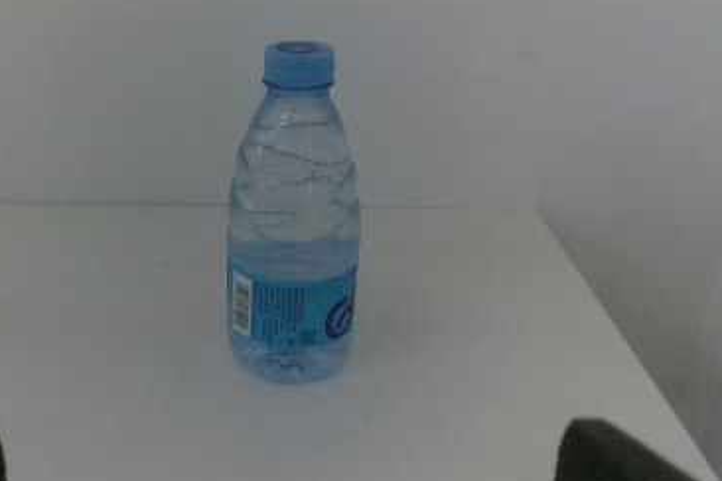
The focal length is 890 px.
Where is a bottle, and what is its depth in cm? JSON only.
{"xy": [292, 192], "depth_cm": 40.6}
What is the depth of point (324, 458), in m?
0.40
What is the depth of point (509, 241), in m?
0.61
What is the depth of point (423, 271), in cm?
56.4
